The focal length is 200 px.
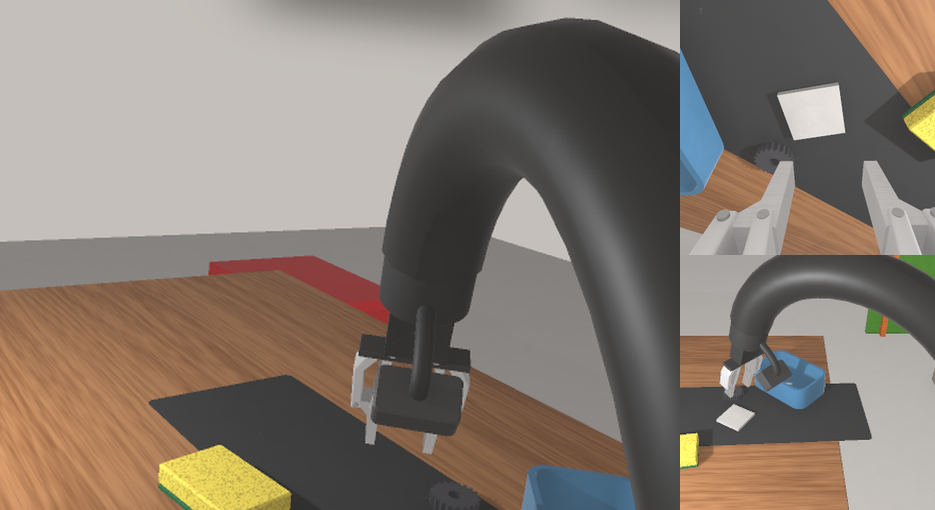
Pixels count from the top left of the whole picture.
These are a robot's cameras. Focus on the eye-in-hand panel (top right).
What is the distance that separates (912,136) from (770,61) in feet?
0.635

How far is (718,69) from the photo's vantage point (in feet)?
0.654

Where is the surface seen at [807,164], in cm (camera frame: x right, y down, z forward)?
(0.1, 5.4, 28.4)

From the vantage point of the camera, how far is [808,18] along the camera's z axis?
0.544ft

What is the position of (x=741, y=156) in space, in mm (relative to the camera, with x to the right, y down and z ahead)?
(-88, 40, 277)

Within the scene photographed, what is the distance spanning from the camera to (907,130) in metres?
0.236

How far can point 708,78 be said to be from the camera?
20.6 cm

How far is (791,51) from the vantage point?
184mm

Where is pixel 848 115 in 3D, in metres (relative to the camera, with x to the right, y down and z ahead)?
(0.048, -0.014, 0.226)

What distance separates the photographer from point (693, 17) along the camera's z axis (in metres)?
0.172

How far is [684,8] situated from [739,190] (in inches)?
10.09

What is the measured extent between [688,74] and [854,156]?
0.698ft

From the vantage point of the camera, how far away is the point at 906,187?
1.027 ft

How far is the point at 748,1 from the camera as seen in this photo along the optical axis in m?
0.162

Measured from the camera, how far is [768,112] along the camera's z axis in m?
0.229
